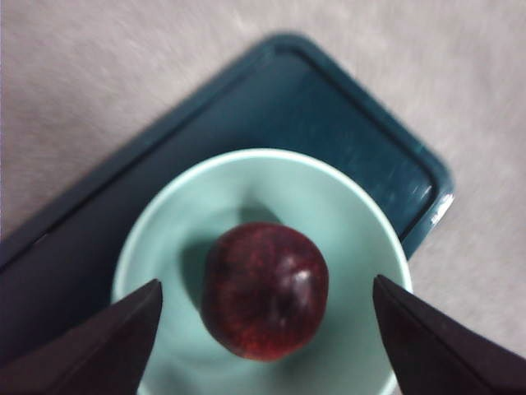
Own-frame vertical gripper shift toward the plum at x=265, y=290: Down
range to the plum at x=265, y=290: 14.9 centimetres
